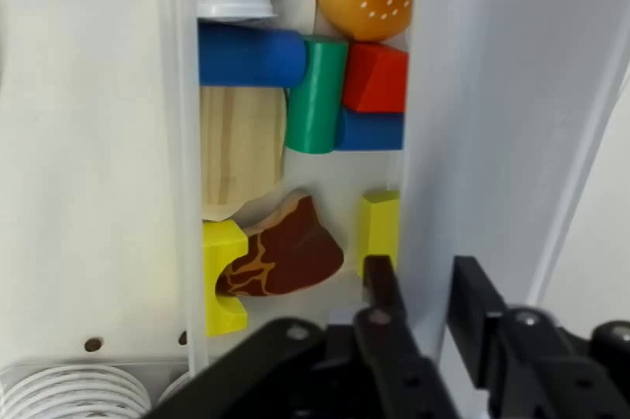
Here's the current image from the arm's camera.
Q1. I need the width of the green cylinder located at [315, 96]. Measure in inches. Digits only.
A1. 1.1

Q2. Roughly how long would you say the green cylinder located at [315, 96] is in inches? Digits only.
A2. 2.5

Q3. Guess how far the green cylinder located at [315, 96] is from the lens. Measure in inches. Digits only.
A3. 11.9

